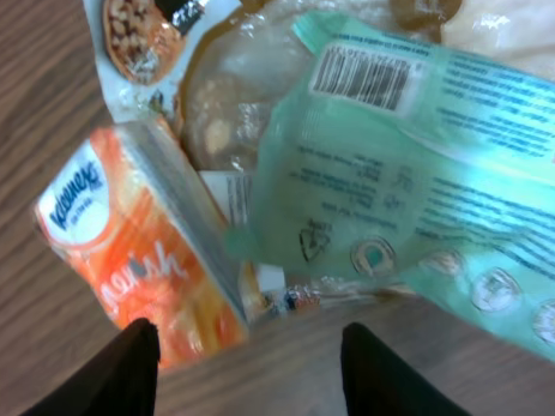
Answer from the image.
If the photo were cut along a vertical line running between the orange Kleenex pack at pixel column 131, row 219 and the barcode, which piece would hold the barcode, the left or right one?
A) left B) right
B
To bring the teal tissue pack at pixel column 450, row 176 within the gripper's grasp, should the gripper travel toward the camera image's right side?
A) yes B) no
A
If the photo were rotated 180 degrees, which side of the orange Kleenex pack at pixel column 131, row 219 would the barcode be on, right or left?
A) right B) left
B
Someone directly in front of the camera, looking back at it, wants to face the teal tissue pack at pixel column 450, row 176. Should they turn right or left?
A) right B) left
B
